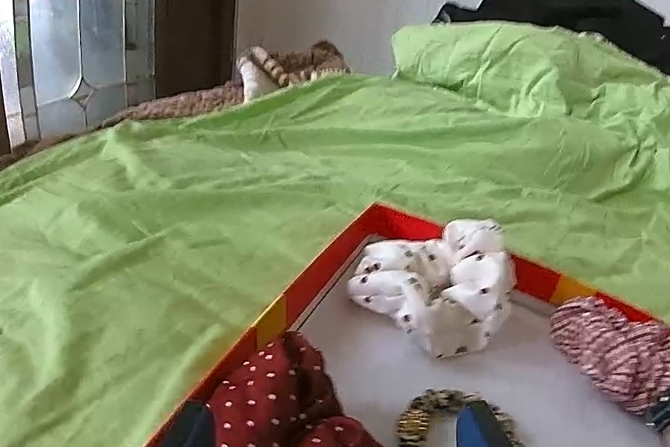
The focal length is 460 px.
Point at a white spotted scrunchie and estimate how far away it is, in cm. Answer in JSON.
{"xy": [447, 287], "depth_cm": 23.1}
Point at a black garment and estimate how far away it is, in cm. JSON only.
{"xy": [579, 7], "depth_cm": 54.8}
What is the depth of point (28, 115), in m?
0.657
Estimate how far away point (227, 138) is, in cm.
41.9
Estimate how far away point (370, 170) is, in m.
0.420
